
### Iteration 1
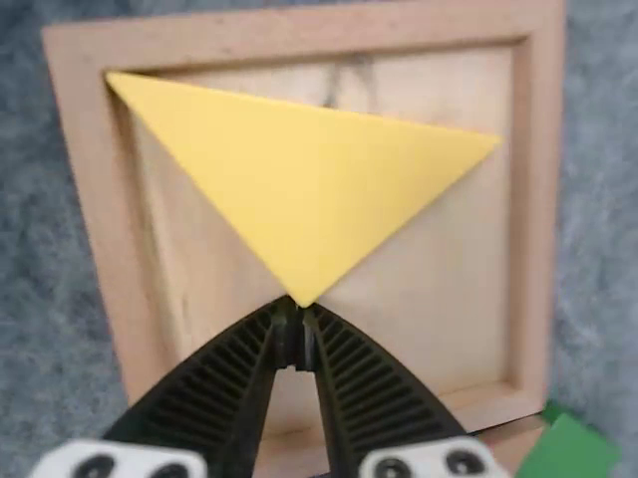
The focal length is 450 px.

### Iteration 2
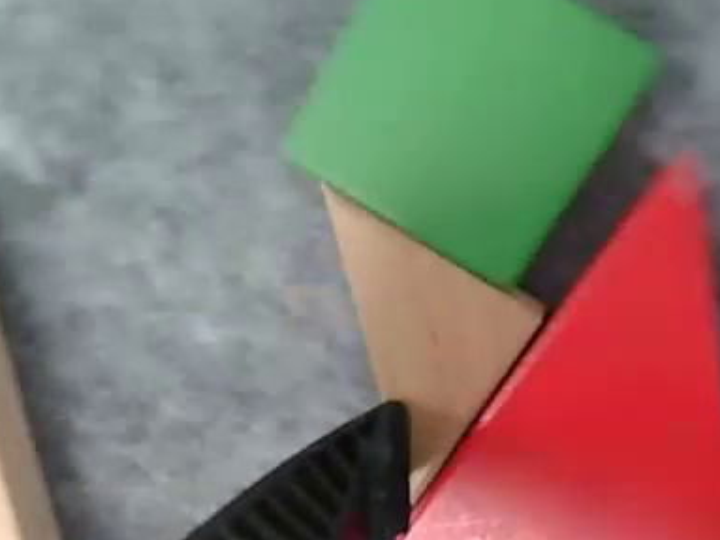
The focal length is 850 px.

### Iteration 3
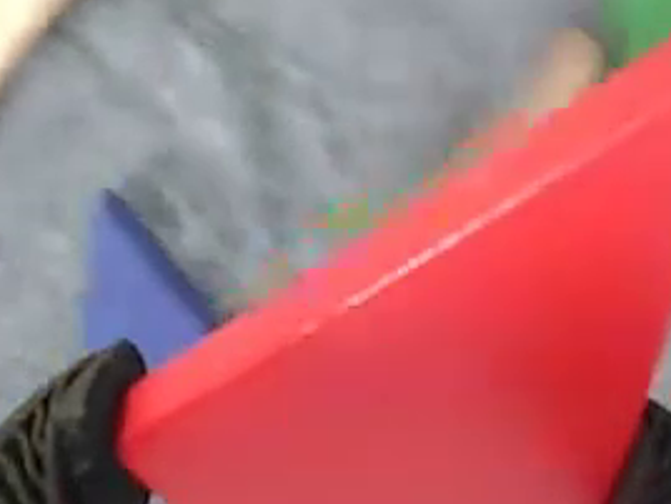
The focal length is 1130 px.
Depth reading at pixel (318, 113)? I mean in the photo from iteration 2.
11.1 centimeters
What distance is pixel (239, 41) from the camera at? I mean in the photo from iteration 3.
17.8 centimeters

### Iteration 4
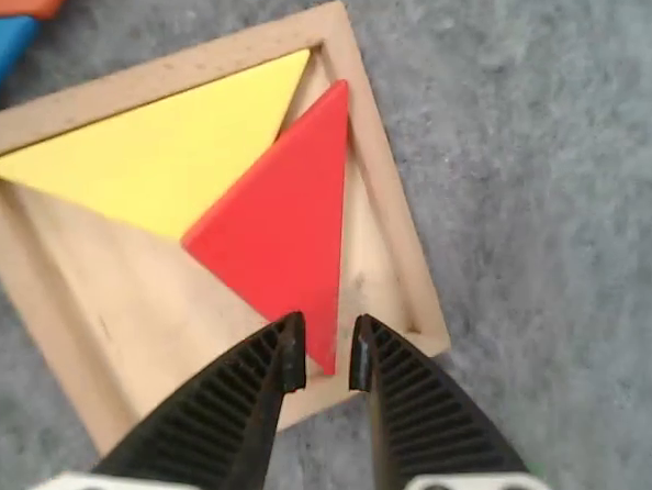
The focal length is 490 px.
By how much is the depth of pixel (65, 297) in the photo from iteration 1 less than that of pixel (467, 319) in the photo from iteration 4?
7.9 centimeters
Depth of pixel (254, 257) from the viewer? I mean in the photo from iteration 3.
19.2 centimeters
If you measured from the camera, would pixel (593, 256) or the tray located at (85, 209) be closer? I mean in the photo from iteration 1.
The tray located at (85, 209)
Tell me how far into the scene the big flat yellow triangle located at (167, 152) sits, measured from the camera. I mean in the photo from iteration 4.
14.7 centimeters
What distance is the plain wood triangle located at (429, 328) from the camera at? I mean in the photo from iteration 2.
11.7 centimeters
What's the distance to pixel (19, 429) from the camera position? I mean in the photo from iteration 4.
15.9 centimeters
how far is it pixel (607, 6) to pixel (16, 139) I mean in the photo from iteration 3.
9.7 centimeters
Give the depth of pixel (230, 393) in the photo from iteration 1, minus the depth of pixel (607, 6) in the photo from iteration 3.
-8.5 centimeters
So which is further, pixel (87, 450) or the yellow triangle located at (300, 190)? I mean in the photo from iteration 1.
The yellow triangle located at (300, 190)
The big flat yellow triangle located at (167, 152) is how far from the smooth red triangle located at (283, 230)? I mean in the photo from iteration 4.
4.1 centimeters
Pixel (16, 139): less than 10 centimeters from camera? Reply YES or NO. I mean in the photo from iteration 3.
NO
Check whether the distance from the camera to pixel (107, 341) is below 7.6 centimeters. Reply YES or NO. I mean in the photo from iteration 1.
NO
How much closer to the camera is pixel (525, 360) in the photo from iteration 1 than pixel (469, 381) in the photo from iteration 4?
4.1 centimeters
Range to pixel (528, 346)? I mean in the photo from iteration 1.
15.2 centimeters
